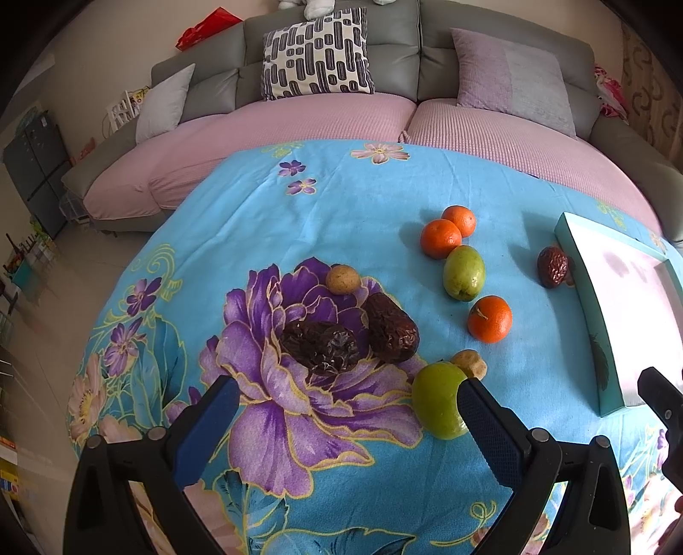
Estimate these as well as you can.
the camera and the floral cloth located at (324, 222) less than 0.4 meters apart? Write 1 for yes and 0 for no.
1
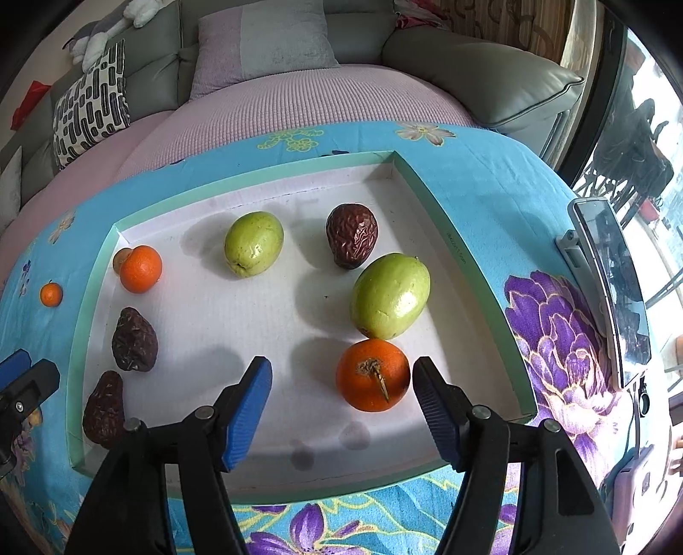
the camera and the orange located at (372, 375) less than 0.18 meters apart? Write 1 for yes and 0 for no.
1
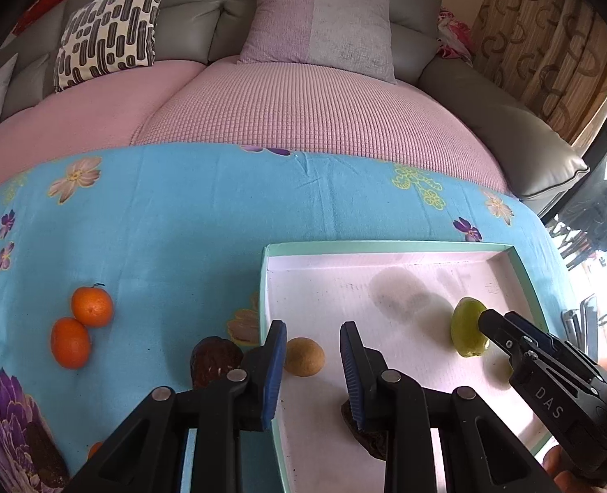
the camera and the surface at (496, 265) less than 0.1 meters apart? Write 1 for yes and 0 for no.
0
